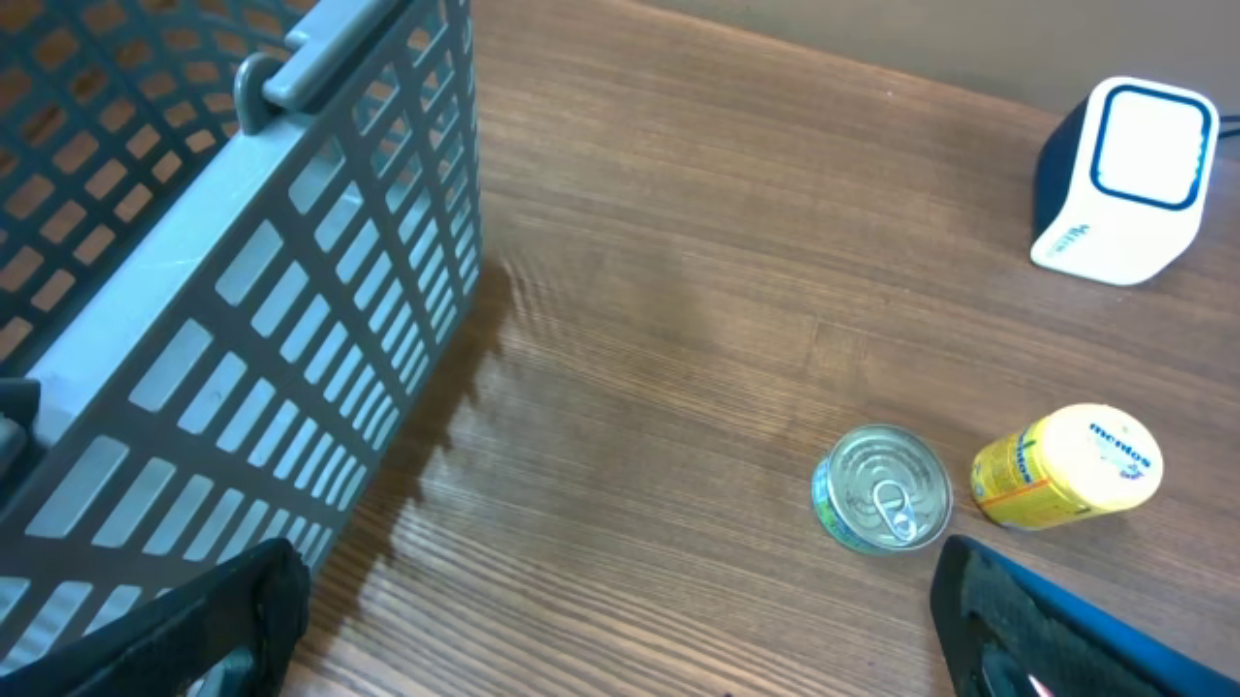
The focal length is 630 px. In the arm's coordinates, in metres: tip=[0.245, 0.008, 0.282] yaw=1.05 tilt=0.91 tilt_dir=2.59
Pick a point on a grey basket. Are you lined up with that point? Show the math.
Grey basket: pixel (235, 361)
Going straight down, the gripper lands at: (595, 634)
Gap right in the picture ≈ -0.116 m
Gap up in the picture ≈ 0.070 m
Picture right, in the arm's axes = (cos(yaw), sin(yaw)) = (cos(1.05), sin(1.05)) = (0.498, 0.867)
Picture up, in the arm's axes = (-sin(yaw), cos(yaw)) = (-0.867, 0.498)
Move = gap right × picture right + gap up × picture up = -0.116 × (0.498, 0.867) + 0.070 × (-0.867, 0.498) = (-0.118, -0.066) m
New position = tip + move = (0.245, 0.008) + (-0.118, -0.066) = (0.127, -0.058) m
Distance to move = √((-0.118)² + (-0.066)²) = 0.135 m
Lined up (within 0.02 m)? 0.135 ≥ 0.02, so no
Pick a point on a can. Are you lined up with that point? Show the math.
Can: pixel (1070, 471)
Going straight down, the gripper lands at: (595, 634)
Gap right in the picture ≈ 0.245 m
Gap up in the picture ≈ 0.076 m
Picture right, in the arm's axes = (cos(yaw), sin(yaw)) = (cos(1.05), sin(1.05)) = (0.498, 0.867)
Picture up, in the arm's axes = (-sin(yaw), cos(yaw)) = (-0.867, 0.498)
Move = gap right × picture right + gap up × picture up = 0.245 × (0.498, 0.867) + 0.076 × (-0.867, 0.498) = (0.056, 0.250) m
New position = tip + move = (0.245, 0.008) + (0.056, 0.250) = (0.301, 0.258) m
Distance to move = √(0.056² + 0.250²) = 0.256 m
Lined up (within 0.02 m)? 0.256 ≥ 0.02, so no
